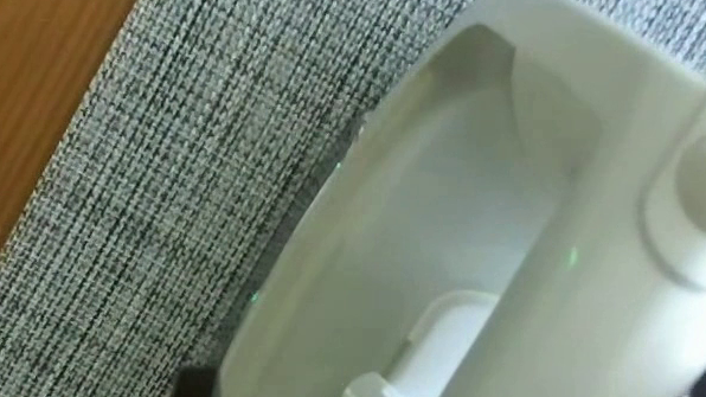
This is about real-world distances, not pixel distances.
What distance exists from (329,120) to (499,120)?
0.050 metres

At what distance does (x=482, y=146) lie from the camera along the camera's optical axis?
0.230 meters

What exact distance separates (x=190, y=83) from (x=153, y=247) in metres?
0.048

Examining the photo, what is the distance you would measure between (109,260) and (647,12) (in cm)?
16.7

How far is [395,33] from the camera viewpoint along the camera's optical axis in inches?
9.82

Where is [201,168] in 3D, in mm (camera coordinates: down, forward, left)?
(-8, 250, 44)

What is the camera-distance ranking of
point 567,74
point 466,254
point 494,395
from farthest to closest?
point 466,254
point 567,74
point 494,395

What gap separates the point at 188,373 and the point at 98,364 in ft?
0.389

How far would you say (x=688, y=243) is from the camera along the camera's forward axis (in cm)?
14.1

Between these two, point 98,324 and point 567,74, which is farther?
point 98,324

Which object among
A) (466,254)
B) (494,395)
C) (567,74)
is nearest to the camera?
(494,395)

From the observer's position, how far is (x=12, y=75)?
0.808 ft

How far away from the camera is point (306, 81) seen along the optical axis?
0.249 m

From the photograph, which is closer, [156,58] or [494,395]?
[494,395]

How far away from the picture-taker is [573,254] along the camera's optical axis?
0.147m

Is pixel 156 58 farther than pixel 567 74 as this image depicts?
Yes

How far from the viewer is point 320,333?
0.793ft

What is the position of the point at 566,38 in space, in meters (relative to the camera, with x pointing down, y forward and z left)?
(-0.031, 0.176, -0.041)

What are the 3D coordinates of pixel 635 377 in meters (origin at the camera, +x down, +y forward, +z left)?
(0.029, 0.142, -0.046)

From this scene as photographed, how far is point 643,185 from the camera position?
14.6 centimetres

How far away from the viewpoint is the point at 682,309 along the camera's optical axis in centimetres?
14.1

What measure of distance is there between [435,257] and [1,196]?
12.6cm

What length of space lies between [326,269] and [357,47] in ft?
0.206
